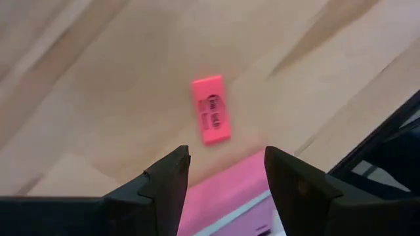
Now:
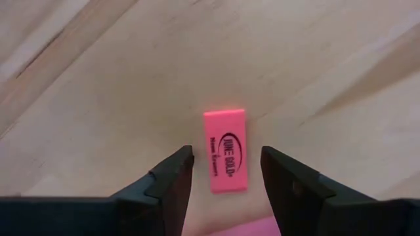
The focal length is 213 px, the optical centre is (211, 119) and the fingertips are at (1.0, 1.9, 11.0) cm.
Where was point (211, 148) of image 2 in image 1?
[200, 109]
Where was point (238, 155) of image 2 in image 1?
[221, 110]
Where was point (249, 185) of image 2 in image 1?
[232, 134]
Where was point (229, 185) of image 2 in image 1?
[216, 136]
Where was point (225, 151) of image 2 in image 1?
[211, 109]
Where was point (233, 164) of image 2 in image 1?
[218, 119]
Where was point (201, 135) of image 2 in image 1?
[190, 100]
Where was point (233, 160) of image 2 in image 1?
[218, 116]
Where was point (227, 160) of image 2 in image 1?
[213, 116]
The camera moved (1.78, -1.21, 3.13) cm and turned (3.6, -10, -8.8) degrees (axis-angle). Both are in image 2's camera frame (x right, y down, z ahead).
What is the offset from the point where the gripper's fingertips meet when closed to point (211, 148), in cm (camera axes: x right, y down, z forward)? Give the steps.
In image 1: (200, 109)
Lens distortion: small
Corrected for the turn = (200, 109) rotated by (-3.6, 10, 8.8) degrees = (238, 124)
Shift in x = 238 - 211 = 27 px
Pixels from centre = 238 - 211 = 27 px
Depth = (focal length · move right - pixels from centre · move ahead) / shift = (213 · 1.78 - 27 · 3.13) / 27 = (379.14 - 84.51) / 27 = 294.63 / 27 = 10.9 cm
Right of the camera = (x - centre x) · depth / focal length = (211 - 211) · 10.9 / 213 = 0.0 cm
Down from the camera = (y - centre y) · depth / focal length = (148 - 119) · 10.9 / 213 = 1.5 cm
Offset = (right, down, depth) - fingertips = (0.0, 1.5, 10.9) - (1.0, 1.9, 11.0) = (-1.0, -0.4, -0.1) cm
Between the fingers? yes
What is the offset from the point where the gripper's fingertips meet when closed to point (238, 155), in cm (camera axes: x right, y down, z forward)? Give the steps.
In image 1: (221, 110)
Lens distortion: small
Corrected for the turn = (221, 110) rotated by (-3.6, 10, 8.8) degrees = (259, 128)
Shift in y = 128 - 155 = -27 px
Pixels from centre = 128 - 119 = 9 px
Depth = (focal length · move down - pixels from centre · move ahead) / shift = (213 · (-1.21) - 9 · 3.13) / (-27) = (-257.73 - 28.17) / (-27) = -285.9 / (-27) = 10.6 cm
Right of the camera = (x - centre x) · depth / focal length = (238 - 211) · 10.6 / 213 = 1.3 cm
Down from the camera = (y - centre y) · depth / focal length = (155 - 119) · 10.6 / 213 = 1.8 cm
Offset = (right, down, depth) - fingertips = (1.3, 1.8, 10.6) - (1.0, 1.9, 11.0) = (0.3, -0.1, -0.4) cm
Between the fingers? yes
